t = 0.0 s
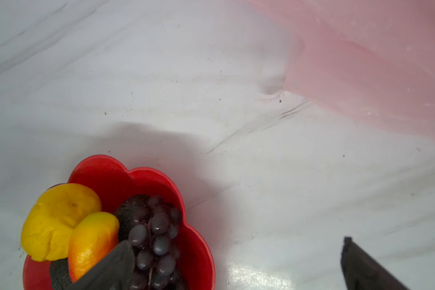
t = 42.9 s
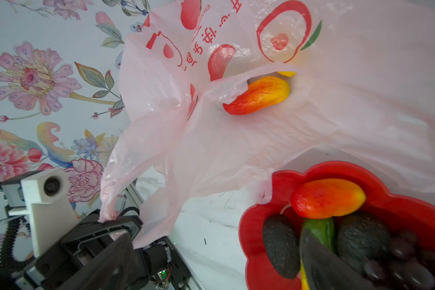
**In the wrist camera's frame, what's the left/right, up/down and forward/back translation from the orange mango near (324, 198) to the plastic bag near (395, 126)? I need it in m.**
Right by 0.097 m / up by 0.084 m / forward by 0.009 m.

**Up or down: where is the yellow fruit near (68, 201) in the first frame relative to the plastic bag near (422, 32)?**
Down.

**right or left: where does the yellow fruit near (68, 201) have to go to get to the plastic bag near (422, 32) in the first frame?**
Right.

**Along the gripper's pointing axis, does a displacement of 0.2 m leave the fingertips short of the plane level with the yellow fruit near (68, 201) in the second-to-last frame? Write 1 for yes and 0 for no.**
0

